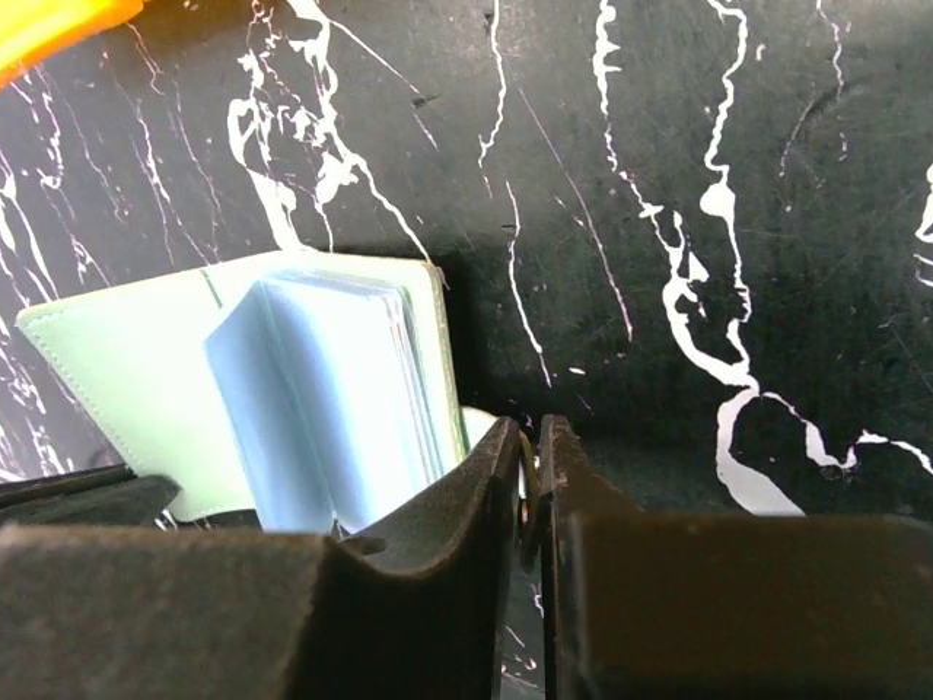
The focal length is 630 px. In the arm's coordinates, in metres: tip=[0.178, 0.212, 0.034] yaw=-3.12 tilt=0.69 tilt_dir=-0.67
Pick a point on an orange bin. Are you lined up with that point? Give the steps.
Orange bin: pixel (3, 35)
Where the gripper would land, going straight down: (575, 391)
Offset right in the image ≈ -0.173 m
Offset up in the image ≈ 0.085 m
Image right, in the arm's axes = (cos(yaw), sin(yaw)) = (cos(-3.12), sin(-3.12)) = (-1.000, -0.022)
Image up, in the arm's axes = (-sin(yaw), cos(yaw)) = (0.022, -1.000)
Move = offset right × image right + offset up × image up = -0.173 × (-1.000, -0.022) + 0.085 × (0.022, -1.000) = (0.175, -0.081) m
New position = tip + move = (0.178, 0.212) + (0.175, -0.081) = (0.353, 0.131) m
Distance to move = √(0.175² + (-0.081)²) = 0.193 m
Lined up (within 0.02 m)? 0.193 ≥ 0.02, so no
